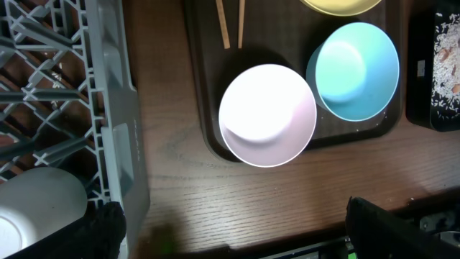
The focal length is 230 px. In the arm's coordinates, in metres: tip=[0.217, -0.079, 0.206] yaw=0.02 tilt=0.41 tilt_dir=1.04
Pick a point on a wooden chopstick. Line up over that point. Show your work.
Wooden chopstick: pixel (223, 22)
Spot straight below the gripper: (194, 137)
Gap right in the picture: about 0.036 m
Gap up in the picture: about 0.144 m
Picture right, in the arm's axes = (cos(yaw), sin(yaw)) = (cos(0.02), sin(0.02)) = (1.000, 0.020)
Picture up, in the arm's axes = (-sin(yaw), cos(yaw)) = (-0.020, 1.000)
Move = gap right * picture right + gap up * picture up = 0.036 * (1.000, 0.020) + 0.144 * (-0.020, 1.000) = (0.033, 0.145) m
Goal = tip + move = (0.217, -0.079) + (0.033, 0.145) = (0.250, 0.066) m
Distance to move = sqrt(0.033^2 + 0.145^2) = 0.149 m
Lined up before the move (within 0.02 m)? 0.149 >= 0.02, so no
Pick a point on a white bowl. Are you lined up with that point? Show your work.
White bowl: pixel (267, 111)
Spot straight below the gripper: (194, 137)
Gap right in the picture: about 0.097 m
Gap up in the picture: about 0.033 m
Picture right, in the arm's axes = (cos(yaw), sin(yaw)) = (cos(0.02), sin(0.02)) = (1.000, 0.020)
Picture up, in the arm's axes = (-sin(yaw), cos(yaw)) = (-0.020, 1.000)
Move = gap right * picture right + gap up * picture up = 0.097 * (1.000, 0.020) + 0.033 * (-0.020, 1.000) = (0.096, 0.035) m
Goal = tip + move = (0.217, -0.079) + (0.096, 0.035) = (0.313, -0.044) m
Distance to move = sqrt(0.096^2 + 0.035^2) = 0.102 m
Lined up (within 0.02 m)? 0.102 >= 0.02, so no
